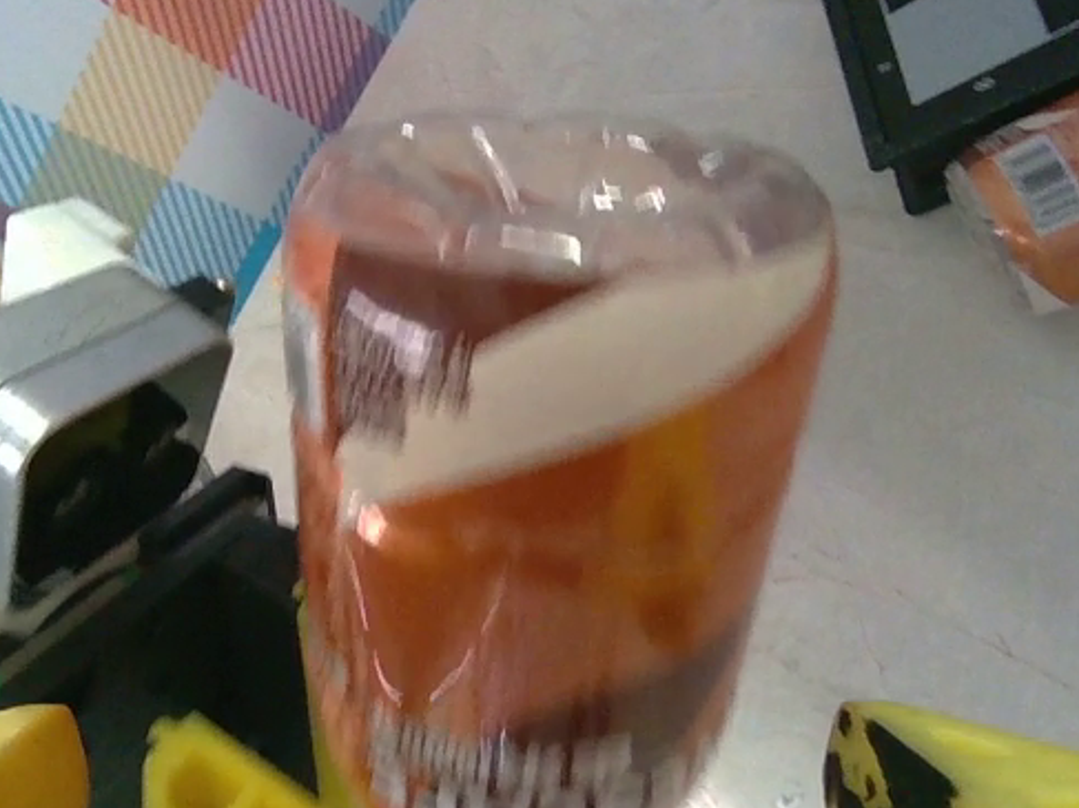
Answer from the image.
The estimated length of the white label @ <1033, 164> is 3 cm.
In the depth comparison of the white label @ <1033, 164> and the orange-brown labelled bottle @ <561, 319>, the closer one is the orange-brown labelled bottle.
